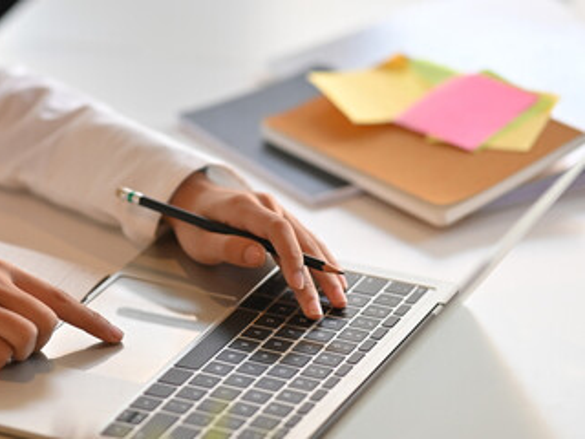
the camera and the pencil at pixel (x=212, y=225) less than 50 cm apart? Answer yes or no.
No

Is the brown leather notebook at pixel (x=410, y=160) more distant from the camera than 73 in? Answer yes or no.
No

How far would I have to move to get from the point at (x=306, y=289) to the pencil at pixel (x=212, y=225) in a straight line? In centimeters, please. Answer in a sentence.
The straight-line distance between the point at (x=306, y=289) and the pencil at pixel (x=212, y=225) is 8.2 cm.

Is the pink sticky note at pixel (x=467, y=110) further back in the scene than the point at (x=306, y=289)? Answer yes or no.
Yes

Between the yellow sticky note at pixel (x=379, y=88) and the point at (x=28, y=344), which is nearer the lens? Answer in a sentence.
Of the point at (x=28, y=344) and the yellow sticky note at pixel (x=379, y=88), the lower depth value goes to the point at (x=28, y=344).

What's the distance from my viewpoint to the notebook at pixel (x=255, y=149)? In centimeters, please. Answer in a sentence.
Measured from the camera, the notebook at pixel (x=255, y=149) is 145.5 cm away.

